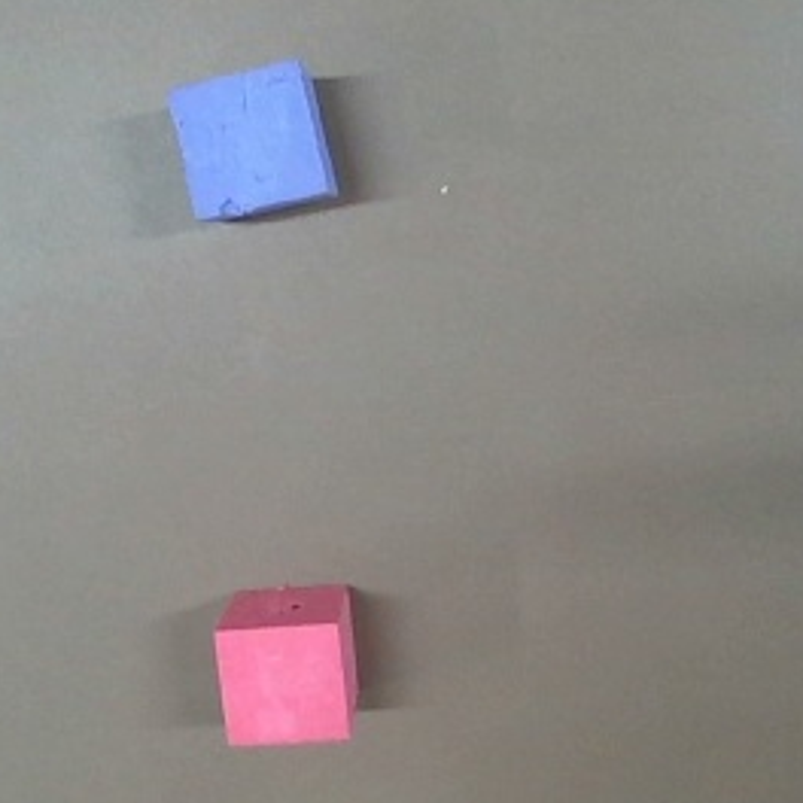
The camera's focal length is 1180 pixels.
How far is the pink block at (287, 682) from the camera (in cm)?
58.6
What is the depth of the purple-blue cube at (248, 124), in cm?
50.6
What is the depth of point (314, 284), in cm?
58.5
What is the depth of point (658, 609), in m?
0.607
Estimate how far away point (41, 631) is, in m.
0.620
